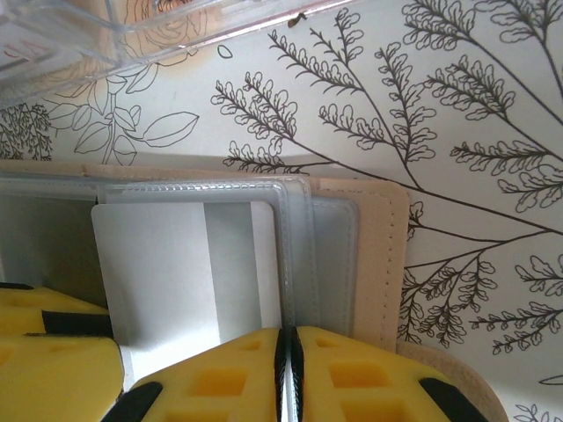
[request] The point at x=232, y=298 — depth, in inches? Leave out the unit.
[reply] 3.8
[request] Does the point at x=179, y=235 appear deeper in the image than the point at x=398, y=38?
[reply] yes
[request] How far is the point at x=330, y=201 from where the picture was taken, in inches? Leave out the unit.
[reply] 3.3
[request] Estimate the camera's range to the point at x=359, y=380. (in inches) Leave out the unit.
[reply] 2.8
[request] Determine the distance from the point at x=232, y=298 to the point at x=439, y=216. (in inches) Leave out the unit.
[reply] 2.3
